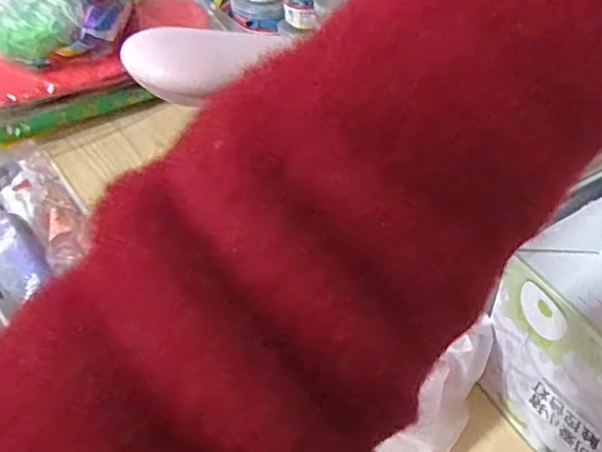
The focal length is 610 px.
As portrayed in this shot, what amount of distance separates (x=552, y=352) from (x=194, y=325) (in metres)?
0.323

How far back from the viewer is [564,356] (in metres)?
0.379

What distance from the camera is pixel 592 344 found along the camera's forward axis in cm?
35.2

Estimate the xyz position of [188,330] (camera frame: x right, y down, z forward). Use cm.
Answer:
(-2.3, 2.3, 13.6)

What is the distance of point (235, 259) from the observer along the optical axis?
0.468ft

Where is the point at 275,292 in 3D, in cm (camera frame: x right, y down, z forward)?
(-0.5, 1.5, 14.0)

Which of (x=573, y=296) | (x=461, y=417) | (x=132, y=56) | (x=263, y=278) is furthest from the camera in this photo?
(x=461, y=417)

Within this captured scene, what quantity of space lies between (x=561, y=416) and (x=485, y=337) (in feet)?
0.251

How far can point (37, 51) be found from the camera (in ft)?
2.530

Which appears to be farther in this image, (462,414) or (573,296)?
(462,414)

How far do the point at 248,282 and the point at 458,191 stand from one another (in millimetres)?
58

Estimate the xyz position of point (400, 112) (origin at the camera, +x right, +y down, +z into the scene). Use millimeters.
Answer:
(24, -27, 145)

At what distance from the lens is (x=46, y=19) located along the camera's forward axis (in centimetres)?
75.0

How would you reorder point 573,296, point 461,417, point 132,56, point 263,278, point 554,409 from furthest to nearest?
1. point 461,417
2. point 554,409
3. point 573,296
4. point 132,56
5. point 263,278

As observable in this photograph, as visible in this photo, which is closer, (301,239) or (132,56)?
(301,239)

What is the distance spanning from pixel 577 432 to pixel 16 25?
2.326 feet

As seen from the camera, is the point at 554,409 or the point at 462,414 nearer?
the point at 554,409

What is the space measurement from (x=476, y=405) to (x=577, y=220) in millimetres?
180

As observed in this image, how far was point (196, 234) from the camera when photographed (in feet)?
0.482

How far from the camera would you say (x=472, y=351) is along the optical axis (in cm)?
43.2

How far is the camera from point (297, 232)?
0.144m

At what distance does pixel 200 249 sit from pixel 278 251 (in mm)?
18

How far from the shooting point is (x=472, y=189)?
0.512ft
